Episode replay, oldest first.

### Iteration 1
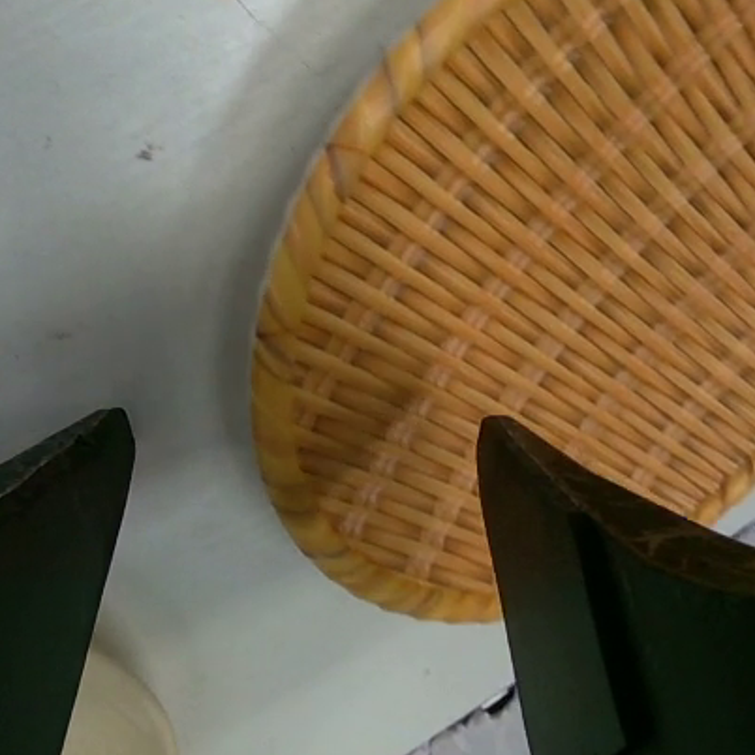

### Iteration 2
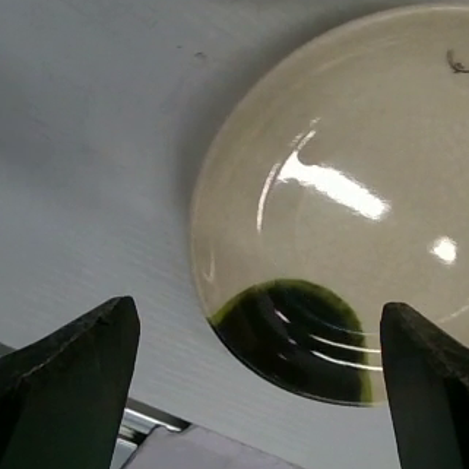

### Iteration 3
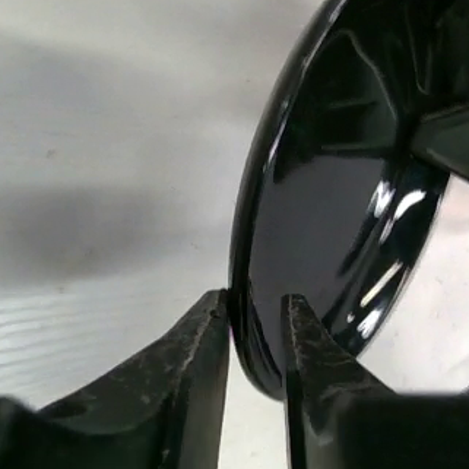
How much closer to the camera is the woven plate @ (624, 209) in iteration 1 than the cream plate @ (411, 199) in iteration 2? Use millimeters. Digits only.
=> 40
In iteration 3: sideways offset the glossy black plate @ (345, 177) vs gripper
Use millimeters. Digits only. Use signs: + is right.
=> 30
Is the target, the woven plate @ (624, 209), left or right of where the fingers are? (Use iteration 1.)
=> right
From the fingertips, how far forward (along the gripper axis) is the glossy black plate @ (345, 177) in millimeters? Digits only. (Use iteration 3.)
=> 69
